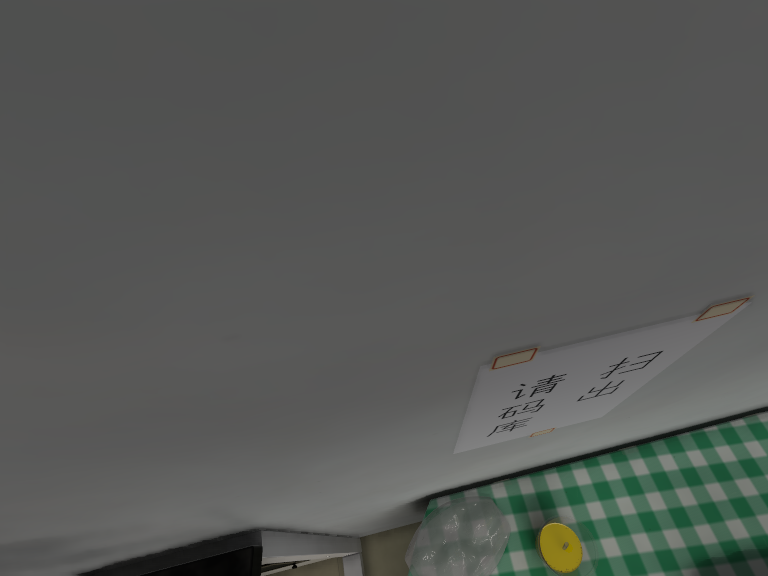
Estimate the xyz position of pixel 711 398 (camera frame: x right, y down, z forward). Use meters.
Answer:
(0.507, 0.171, 0.609)

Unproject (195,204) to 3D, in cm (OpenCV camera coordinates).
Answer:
(-5.7, -2.5, 11.9)

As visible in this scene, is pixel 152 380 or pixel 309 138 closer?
pixel 309 138

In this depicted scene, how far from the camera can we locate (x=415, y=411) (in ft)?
1.107

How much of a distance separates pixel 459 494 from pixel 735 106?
85.0 cm

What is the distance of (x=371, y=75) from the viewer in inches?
3.91

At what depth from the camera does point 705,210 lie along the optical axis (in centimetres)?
18.1

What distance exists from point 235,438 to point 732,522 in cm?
93.6

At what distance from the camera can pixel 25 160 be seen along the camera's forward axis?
0.322ft

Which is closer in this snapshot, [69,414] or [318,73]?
[318,73]

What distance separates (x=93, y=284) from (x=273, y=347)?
0.083 meters

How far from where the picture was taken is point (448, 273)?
17.8 centimetres

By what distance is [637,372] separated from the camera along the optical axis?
386mm

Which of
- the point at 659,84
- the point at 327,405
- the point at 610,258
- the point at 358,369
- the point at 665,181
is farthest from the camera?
the point at 327,405

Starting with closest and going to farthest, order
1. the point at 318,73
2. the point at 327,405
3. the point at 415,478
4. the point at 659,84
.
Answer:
the point at 318,73 < the point at 659,84 < the point at 327,405 < the point at 415,478

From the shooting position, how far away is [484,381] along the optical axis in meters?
0.309

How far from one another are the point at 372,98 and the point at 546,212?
0.292 feet

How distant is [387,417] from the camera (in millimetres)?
334

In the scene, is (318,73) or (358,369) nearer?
(318,73)

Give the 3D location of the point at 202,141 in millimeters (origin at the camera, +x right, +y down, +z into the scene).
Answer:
(-48, -39, 104)

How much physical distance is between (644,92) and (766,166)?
9.1 cm

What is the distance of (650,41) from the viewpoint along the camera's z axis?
0.354ft
